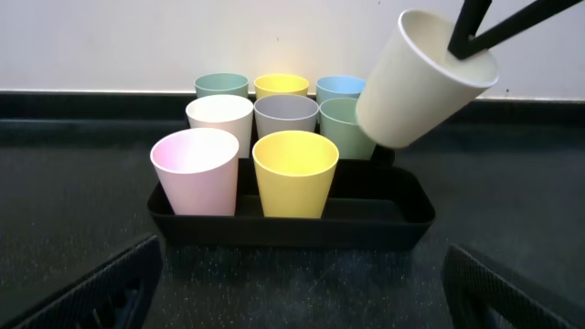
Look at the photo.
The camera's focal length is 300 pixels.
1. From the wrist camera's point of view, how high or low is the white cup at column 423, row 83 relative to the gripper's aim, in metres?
Up 0.039 metres.
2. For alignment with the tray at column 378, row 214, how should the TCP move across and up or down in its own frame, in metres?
Right 0.088 metres, down 0.116 metres.
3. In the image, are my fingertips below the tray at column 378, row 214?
Yes.
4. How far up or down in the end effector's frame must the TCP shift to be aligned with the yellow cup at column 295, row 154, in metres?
Down 0.047 metres.
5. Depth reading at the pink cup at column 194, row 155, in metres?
0.290 metres.
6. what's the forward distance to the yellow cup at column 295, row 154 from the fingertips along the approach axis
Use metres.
0.195 metres.
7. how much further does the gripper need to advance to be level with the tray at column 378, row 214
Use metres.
0.198 metres.
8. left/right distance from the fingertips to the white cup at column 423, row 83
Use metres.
Right 0.076 metres.
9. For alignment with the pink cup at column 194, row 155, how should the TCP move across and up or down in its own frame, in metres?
Left 0.102 metres, down 0.047 metres.
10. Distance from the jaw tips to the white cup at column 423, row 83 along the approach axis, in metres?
0.118 metres.
